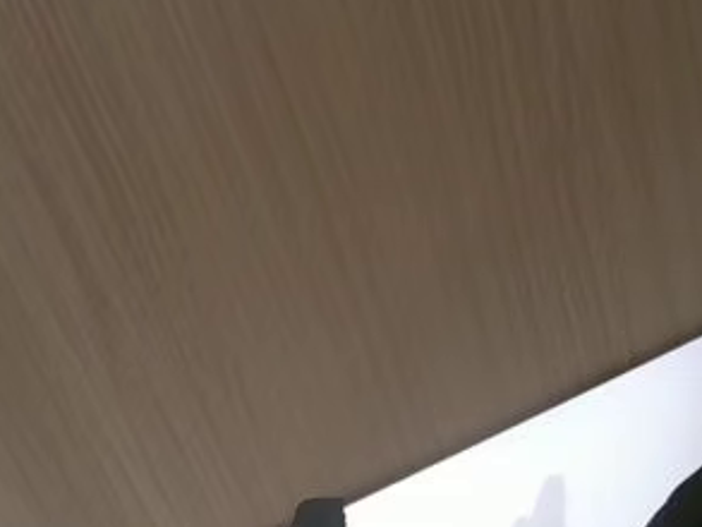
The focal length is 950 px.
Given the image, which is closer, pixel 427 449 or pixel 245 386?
pixel 245 386

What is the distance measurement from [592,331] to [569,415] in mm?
42

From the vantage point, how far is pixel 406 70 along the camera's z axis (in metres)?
0.373

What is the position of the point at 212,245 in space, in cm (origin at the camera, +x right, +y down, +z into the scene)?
(-5.1, -0.6, 37.2)

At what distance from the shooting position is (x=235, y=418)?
0.396 m

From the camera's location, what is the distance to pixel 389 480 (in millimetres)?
428

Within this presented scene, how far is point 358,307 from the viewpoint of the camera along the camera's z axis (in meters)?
0.398

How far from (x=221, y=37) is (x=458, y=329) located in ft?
0.511

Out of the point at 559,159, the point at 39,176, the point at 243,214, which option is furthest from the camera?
the point at 559,159

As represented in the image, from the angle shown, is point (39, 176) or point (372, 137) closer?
point (39, 176)

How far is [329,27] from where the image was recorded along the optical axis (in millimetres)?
360

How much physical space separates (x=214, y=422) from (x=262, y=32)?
15.5 centimetres

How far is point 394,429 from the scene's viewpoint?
42.0cm

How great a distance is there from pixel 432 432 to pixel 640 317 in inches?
4.58

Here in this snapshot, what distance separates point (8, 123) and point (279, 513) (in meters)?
0.191

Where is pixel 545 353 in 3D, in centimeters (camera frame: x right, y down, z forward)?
(9.1, 4.2, 43.3)

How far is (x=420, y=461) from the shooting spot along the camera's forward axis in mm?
430

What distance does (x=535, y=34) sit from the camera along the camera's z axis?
38.2 centimetres

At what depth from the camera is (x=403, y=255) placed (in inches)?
15.61

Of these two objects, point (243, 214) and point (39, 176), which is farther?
point (243, 214)

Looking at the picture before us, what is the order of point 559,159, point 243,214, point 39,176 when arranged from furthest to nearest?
1. point 559,159
2. point 243,214
3. point 39,176

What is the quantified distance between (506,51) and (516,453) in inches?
6.89

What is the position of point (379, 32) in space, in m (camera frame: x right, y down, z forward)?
(0.012, -0.087, 0.365)
